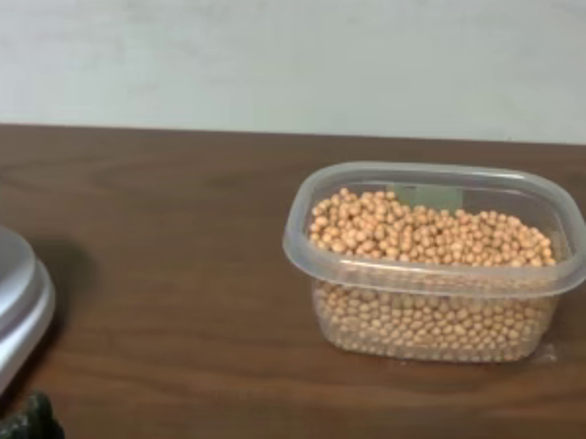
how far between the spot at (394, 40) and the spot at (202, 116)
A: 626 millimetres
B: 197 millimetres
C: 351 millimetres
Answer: B
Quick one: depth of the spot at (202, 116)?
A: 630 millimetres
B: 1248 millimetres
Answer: A
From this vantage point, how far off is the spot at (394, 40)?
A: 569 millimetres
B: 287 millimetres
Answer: A
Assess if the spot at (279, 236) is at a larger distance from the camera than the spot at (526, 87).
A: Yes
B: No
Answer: B
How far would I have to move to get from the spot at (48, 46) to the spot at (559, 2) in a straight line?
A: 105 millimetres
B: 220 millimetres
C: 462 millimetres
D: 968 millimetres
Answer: C
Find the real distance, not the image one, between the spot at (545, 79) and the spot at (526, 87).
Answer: 19 millimetres
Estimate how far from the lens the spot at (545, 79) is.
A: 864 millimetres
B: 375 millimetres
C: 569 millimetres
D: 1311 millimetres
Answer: C
